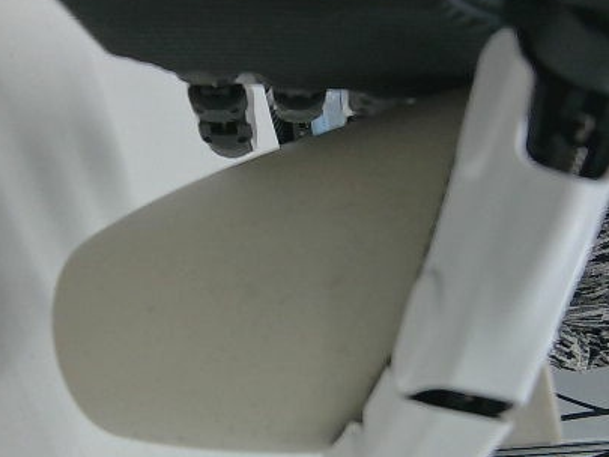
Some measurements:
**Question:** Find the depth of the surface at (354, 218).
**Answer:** About 11.5 centimeters

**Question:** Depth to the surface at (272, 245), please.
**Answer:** About 12.0 centimeters

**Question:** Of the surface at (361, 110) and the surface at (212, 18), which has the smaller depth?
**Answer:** The surface at (212, 18)

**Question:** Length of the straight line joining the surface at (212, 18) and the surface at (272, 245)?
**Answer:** About 4.2 centimeters

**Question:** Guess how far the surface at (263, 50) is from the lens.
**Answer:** About 9.9 centimeters

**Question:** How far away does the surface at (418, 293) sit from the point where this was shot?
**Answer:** About 9.2 centimeters

